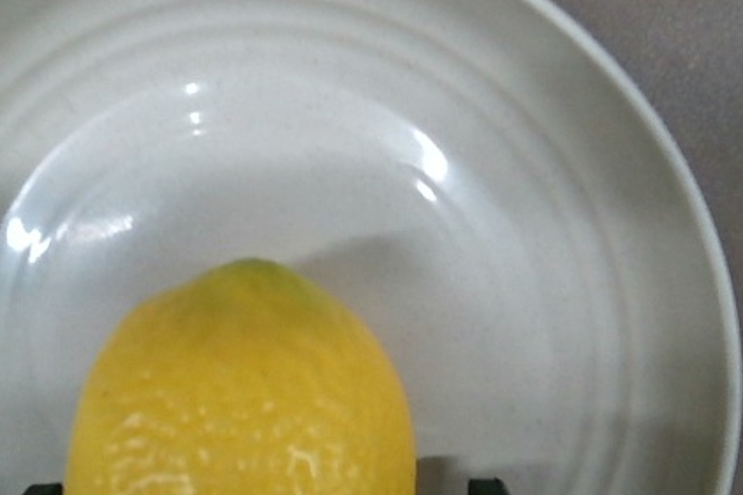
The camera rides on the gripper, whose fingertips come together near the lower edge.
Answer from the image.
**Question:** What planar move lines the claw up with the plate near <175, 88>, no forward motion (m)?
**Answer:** Left: 0.019 m, up: 0.094 m

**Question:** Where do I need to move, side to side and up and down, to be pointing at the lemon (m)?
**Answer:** Left: 0.000 m, up: 0.032 m

